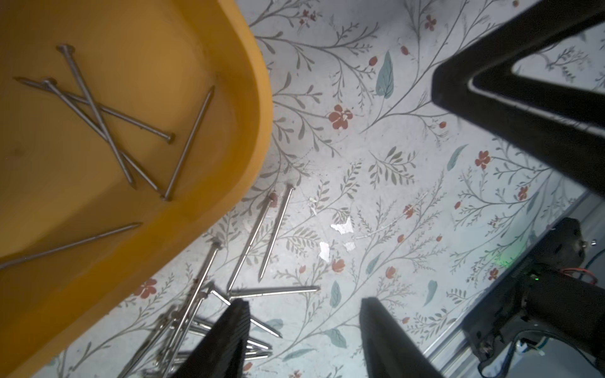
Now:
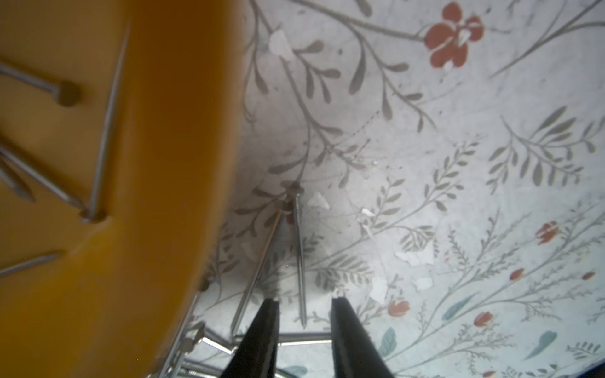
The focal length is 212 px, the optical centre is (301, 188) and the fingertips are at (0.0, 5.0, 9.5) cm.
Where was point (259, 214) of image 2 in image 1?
[254, 201]
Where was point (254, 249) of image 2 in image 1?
[250, 224]
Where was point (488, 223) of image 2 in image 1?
[377, 205]
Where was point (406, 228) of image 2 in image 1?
[334, 209]
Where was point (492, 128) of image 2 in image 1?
[366, 156]
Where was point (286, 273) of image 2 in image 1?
[268, 240]
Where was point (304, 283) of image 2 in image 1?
[280, 247]
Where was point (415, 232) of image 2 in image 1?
[339, 211]
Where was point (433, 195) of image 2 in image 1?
[345, 190]
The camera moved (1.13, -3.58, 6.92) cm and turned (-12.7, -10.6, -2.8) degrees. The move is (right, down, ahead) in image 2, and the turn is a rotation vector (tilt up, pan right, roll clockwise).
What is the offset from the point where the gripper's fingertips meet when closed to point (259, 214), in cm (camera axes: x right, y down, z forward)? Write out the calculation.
In image 1: (254, 201)
Lens distortion: small
Corrected for the turn = (254, 201) rotated by (12.7, 10.6, 2.8) degrees = (294, 152)
Disparity in y = 152 - 214 = -62 px
Pixels from centre = 152 - 188 = -36 px
Depth = (focal length · move down - pixels from centre · move ahead) / disparity = (212 · (-3.58) - (-36) · 6.92) / (-62) = (-758.96 - (-249.12)) / (-62) = -509.84 / (-62) = 8.2 cm
Right of the camera = (x - centre x) · depth / focal length = (259 - 301) · 8.2 / 212 = -1.6 cm
Down from the camera = (y - centre y) · depth / focal length = (214 - 188) · 8.2 / 212 = 1.0 cm
Offset = (right, down, depth) - fingertips = (-1.6, 1.0, 8.2) - (0.0, 5.0, 9.5) = (-1.6, -4.0, -1.3) cm
Between the fingers? no
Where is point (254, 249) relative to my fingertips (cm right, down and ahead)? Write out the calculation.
In image 1: (250, 224)
Lens distortion: small
Corrected for the turn = (250, 224) rotated by (12.7, 10.6, 2.8) degrees = (290, 175)
Disparity in y = 175 - 249 = -74 px
Pixels from centre = 175 - 188 = -13 px
Depth = (focal length · move down - pixels from centre · move ahead) / disparity = (212 · (-3.58) - (-13) · 6.92) / (-74) = (-758.96 - (-89.96)) / (-74) = -669 / (-74) = 9.0 cm
Right of the camera ≈ -2.0 cm
Down from the camera ≈ 2.4 cm
Offset = (right, down, depth) - fingertips = (-2.0, 2.4, 9.0) - (0.0, 5.0, 9.5) = (-2.0, -2.6, -0.5) cm
Between the fingers? no
